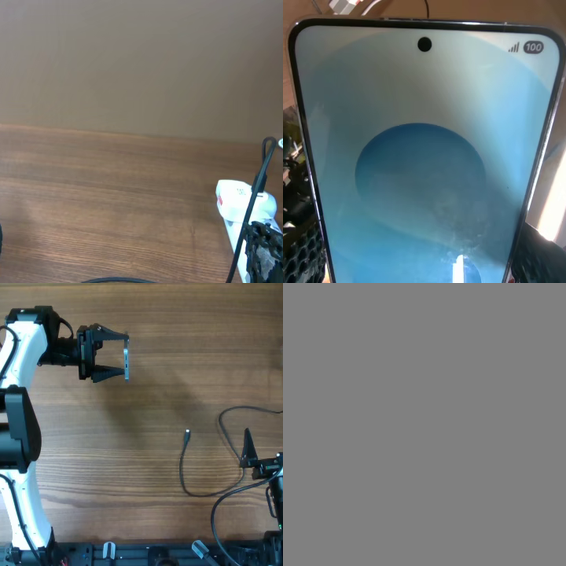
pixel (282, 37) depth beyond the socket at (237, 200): 197 millimeters
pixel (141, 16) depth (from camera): 527 millimeters
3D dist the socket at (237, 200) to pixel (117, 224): 164 millimeters
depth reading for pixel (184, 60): 563 millimeters
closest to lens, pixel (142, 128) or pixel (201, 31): Pixel (201, 31)
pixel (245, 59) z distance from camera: 557 millimeters
